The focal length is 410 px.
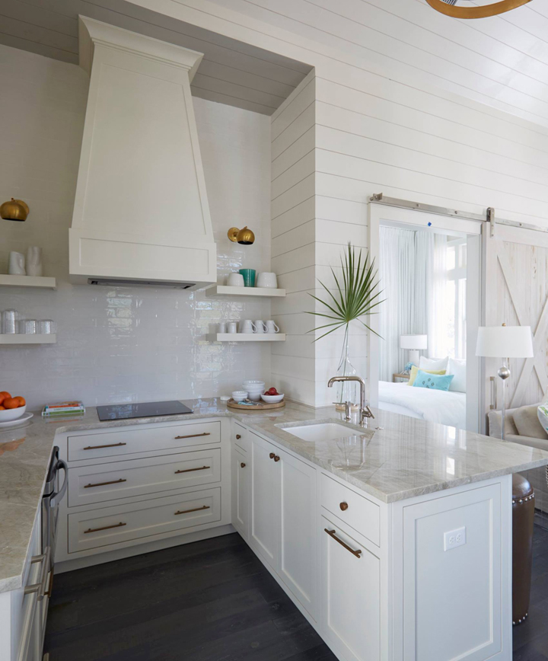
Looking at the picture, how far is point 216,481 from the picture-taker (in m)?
2.75

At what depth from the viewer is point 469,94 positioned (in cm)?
340

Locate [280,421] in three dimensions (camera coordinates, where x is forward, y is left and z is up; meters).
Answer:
(2.42, -0.04, -0.54)

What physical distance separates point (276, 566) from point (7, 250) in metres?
2.55

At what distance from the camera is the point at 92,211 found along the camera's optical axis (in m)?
2.45

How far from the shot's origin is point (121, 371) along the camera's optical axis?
298cm

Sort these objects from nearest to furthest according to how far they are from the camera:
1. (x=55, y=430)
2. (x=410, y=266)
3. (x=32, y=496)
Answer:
1. (x=32, y=496)
2. (x=55, y=430)
3. (x=410, y=266)

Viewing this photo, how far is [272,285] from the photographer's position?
3252 millimetres

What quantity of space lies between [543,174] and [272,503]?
3.98m

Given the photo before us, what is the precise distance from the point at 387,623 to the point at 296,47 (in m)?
3.25

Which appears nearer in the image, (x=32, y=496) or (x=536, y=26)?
(x=32, y=496)

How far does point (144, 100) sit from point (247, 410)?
7.07 feet

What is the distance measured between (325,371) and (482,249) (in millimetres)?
1872

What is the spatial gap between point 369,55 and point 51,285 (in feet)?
8.94

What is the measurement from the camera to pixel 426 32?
8.82ft

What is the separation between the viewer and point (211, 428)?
2.73 meters

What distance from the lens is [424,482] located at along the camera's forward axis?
4.69 feet

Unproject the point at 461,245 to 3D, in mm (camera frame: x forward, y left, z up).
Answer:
(6578, -3026, 1369)

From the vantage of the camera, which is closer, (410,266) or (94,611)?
(94,611)

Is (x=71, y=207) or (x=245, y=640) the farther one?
(x=71, y=207)

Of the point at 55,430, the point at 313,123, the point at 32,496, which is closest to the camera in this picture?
the point at 32,496

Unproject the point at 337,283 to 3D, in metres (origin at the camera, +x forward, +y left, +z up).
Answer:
(2.87, -0.45, 0.33)

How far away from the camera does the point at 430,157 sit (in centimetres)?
328
